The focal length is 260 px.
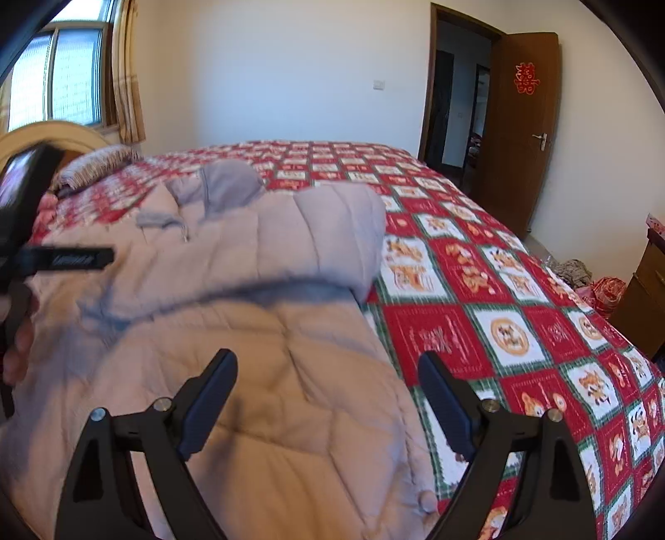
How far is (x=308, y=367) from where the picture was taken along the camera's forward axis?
0.145 meters

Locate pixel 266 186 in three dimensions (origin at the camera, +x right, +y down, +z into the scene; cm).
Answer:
(-13.6, -22.8, 55.6)

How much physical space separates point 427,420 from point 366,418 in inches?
3.26

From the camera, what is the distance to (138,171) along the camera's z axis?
0.871m

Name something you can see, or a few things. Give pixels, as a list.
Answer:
- open brown door (520, 125)

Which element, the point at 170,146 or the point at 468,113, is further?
the point at 468,113

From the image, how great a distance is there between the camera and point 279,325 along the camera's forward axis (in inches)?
6.75

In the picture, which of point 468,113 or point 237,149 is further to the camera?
point 468,113

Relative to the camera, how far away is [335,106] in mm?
1711

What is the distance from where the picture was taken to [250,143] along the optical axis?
45.32 inches

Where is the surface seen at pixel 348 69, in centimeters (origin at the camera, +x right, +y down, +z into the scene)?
(18.8, -171.5, 150.6)

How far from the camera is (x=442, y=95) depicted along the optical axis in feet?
8.505

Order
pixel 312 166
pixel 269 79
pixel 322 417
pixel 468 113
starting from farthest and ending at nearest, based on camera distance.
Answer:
pixel 468 113 → pixel 269 79 → pixel 312 166 → pixel 322 417

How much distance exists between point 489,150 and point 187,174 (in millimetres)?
2607

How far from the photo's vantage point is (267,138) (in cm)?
183.2

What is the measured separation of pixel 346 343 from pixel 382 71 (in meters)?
2.279

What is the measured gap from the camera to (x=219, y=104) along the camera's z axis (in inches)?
61.94

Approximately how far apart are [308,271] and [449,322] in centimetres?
17.1
